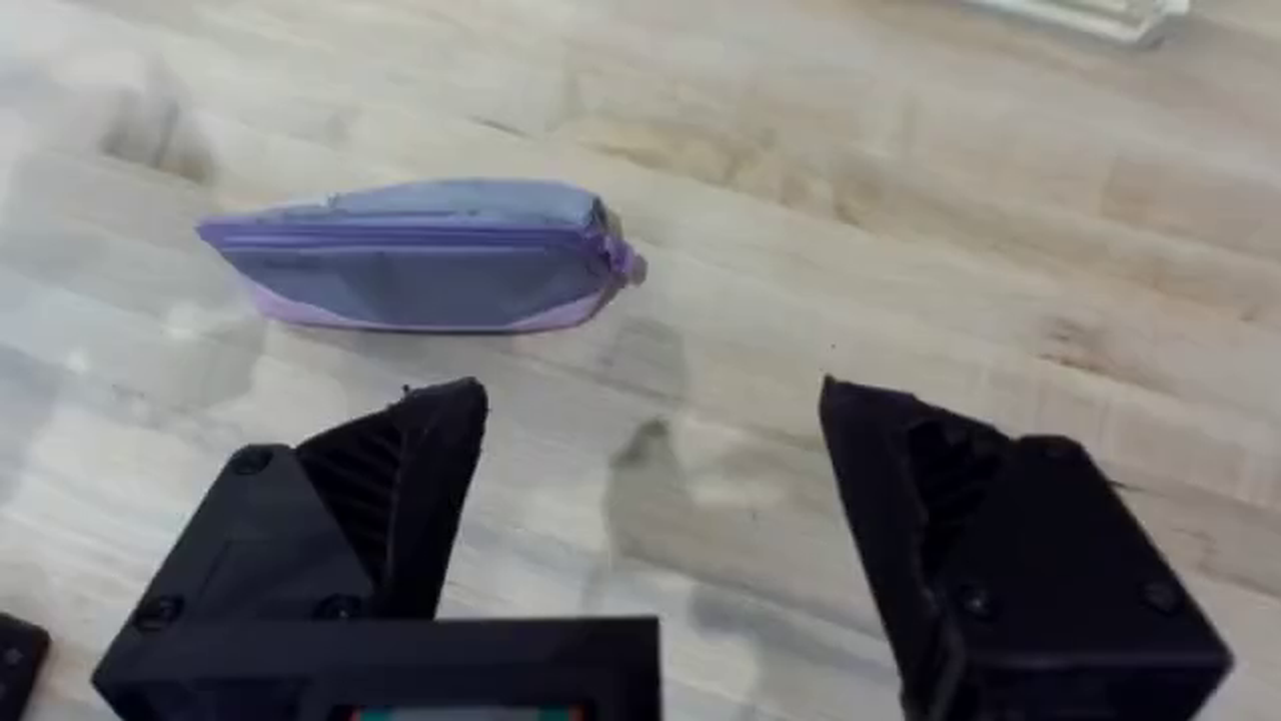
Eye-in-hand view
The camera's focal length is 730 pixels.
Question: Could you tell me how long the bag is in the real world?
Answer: 223 mm

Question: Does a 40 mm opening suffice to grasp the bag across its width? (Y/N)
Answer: N

